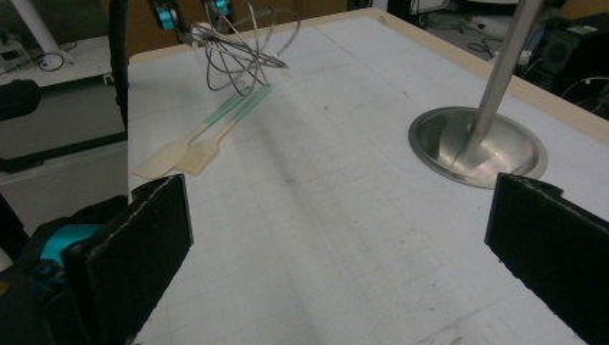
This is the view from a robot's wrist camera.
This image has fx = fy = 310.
In this picture, how far from the camera is the spot at (49, 186)? (in cm)
124.4 cm
In this picture, how far from the camera is the spot at (509, 304)? (in cm)
22.8 cm
In this picture, how far from the camera is the spot at (111, 109)? (in cm)
164.5 cm
In this picture, how far from the camera is the spot at (366, 32)? (in cm)
62.3 cm
